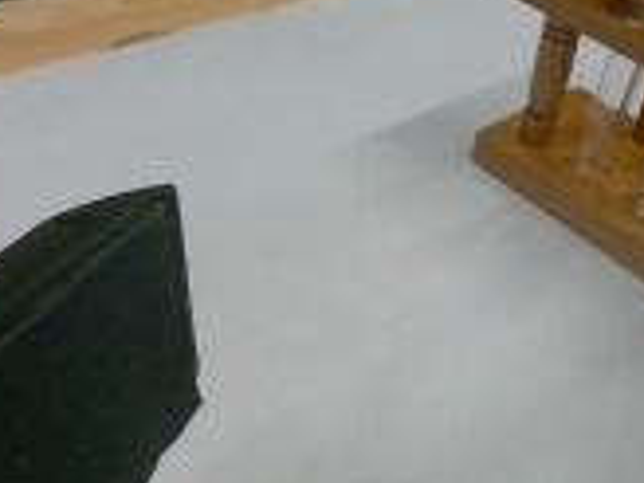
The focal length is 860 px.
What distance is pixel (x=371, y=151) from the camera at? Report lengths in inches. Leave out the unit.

13.7

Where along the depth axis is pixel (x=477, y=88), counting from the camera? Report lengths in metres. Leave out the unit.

0.388

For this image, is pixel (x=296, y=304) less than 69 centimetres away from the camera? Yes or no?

yes

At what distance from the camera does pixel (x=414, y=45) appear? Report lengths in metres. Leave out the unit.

0.417

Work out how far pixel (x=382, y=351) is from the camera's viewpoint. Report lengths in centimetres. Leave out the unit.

27.0

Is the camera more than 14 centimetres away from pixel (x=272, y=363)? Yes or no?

yes

